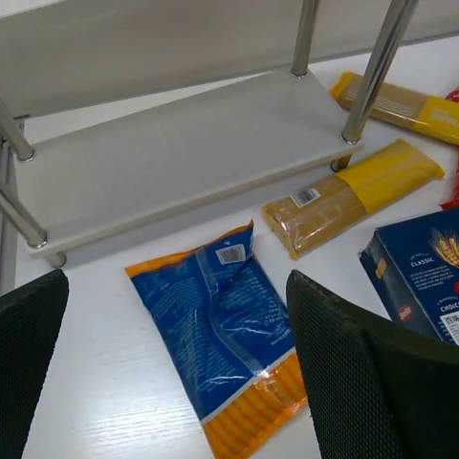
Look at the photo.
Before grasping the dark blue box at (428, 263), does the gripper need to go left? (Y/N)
N

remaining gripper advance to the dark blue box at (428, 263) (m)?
Around 0.169 m to go.

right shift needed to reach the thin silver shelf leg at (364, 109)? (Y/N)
Y

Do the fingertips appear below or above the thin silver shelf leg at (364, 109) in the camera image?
In the camera image, the fingertips are below the thin silver shelf leg at (364, 109).

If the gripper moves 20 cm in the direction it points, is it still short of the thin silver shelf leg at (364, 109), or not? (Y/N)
Y

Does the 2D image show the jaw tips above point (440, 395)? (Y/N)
Y.

